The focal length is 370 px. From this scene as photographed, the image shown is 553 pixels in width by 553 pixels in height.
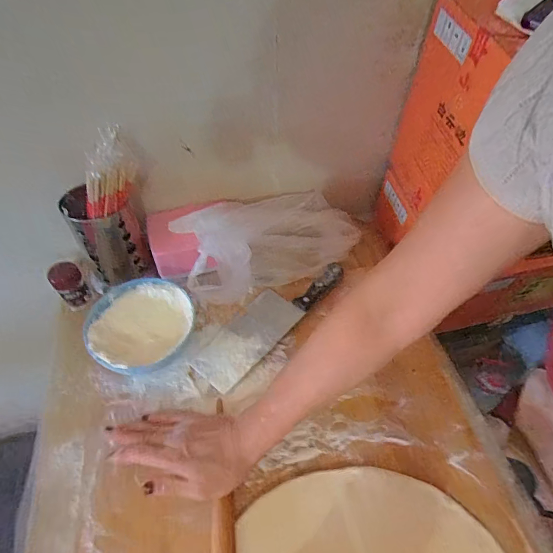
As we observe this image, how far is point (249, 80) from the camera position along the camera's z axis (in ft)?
1.59

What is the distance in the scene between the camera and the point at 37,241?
69.3 cm

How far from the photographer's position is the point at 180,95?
484 mm

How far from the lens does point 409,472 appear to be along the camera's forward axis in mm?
456

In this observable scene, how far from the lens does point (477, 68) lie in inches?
17.29

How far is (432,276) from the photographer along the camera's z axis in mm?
302

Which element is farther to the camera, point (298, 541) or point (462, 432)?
point (462, 432)

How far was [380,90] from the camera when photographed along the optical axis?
61.3 centimetres

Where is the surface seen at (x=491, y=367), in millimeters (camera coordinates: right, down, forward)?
(579, 245, 994)

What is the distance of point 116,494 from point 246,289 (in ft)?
1.08

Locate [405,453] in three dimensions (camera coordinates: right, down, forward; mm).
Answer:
(164, 225, 470)

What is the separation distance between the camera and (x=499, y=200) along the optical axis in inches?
9.48

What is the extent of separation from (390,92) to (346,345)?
0.48m

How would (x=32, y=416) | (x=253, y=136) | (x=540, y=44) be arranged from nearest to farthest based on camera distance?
(x=540, y=44), (x=253, y=136), (x=32, y=416)

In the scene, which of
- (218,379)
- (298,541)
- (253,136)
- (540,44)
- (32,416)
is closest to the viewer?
(540,44)

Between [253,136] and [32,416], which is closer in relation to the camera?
[253,136]

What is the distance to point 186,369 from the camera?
539mm

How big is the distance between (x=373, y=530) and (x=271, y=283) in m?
0.37

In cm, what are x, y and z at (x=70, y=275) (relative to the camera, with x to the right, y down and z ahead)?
(-32.5, -0.2, 58.4)

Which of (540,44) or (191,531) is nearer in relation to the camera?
(540,44)

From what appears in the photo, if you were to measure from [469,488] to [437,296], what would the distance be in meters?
0.29

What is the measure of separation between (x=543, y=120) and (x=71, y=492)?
23.17 inches

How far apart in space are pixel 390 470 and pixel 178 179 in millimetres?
577
